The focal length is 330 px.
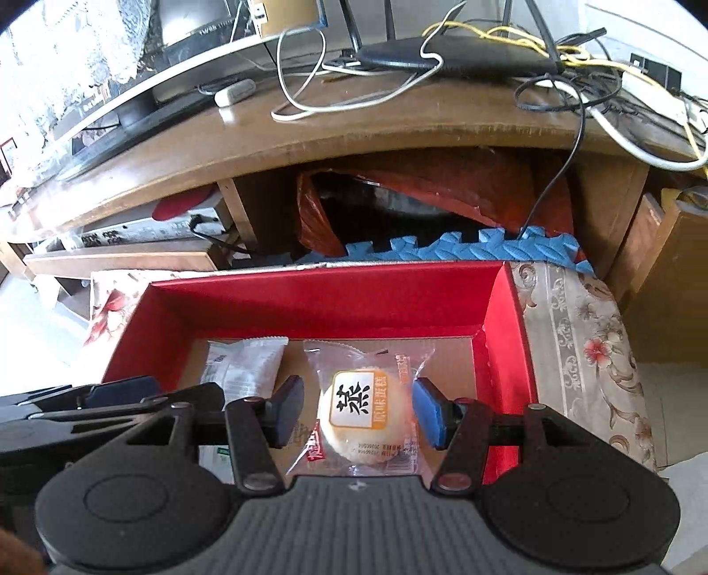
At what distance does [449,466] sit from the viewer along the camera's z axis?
0.06 metres

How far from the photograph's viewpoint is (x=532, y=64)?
23.8 cm

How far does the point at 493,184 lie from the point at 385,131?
6.24 inches

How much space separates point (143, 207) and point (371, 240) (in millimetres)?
309

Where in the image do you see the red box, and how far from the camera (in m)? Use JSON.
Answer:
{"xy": [328, 304], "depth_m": 0.235}

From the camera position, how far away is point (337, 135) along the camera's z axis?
21.4 centimetres

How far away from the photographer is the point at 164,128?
38.8 centimetres

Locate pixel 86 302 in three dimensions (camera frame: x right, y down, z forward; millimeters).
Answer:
(-660, -14, 605)

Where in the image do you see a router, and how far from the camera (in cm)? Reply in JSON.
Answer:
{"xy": [457, 56], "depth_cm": 25.4}

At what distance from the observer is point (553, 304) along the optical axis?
0.787 feet

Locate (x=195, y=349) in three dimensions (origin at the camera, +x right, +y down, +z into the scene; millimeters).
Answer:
(-149, 38, 279)

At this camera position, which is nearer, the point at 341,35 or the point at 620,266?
the point at 620,266

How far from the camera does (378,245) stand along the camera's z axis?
0.34 metres

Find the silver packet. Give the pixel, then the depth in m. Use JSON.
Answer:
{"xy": [246, 368], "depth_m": 0.229}

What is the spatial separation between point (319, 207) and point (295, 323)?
14.1 centimetres

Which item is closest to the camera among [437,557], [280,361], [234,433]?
[437,557]

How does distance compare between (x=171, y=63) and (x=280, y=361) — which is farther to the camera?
(x=171, y=63)

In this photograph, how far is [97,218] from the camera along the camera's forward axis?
0.27 meters

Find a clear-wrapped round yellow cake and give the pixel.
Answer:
[359, 415]

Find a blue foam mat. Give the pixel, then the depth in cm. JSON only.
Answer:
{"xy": [463, 251], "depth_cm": 30.5}

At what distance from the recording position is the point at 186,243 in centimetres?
30.7

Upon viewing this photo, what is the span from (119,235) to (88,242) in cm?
9.9
